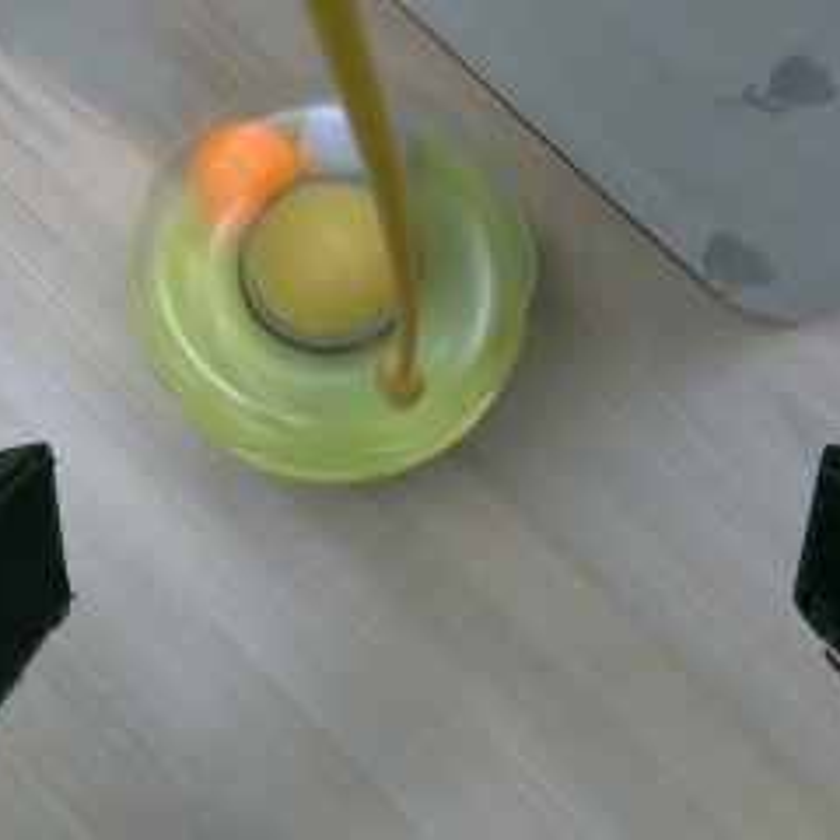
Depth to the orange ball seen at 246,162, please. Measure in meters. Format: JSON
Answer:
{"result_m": 0.158}
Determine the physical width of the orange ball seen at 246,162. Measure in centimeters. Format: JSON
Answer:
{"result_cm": 2.3}
